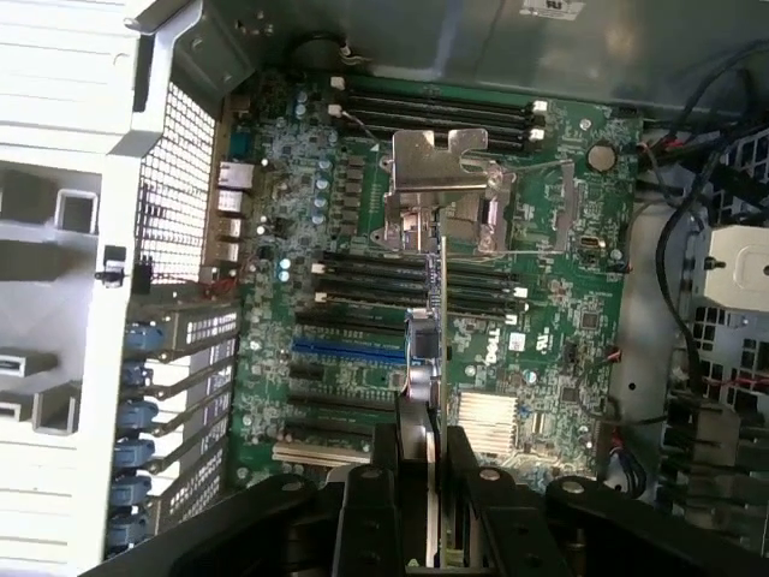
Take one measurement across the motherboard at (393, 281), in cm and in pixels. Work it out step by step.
True size: about 28.6 cm
Edge pixels: (241, 279), (621, 284)
Apparent size = sqrt((621 - 241)^2 + (284 - 279)^2) = 380 px
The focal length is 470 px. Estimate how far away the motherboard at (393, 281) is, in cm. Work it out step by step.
Depth = focal length * true size / apparent size = 470 * 28.6 / 380 = 35.4 cm
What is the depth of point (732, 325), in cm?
31.4
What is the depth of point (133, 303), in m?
0.217
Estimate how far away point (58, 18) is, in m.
0.375
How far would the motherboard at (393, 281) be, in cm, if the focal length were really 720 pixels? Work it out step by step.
Depth = focal length * true size / apparent size = 720 * 28.6 / 380 = 54.2 cm
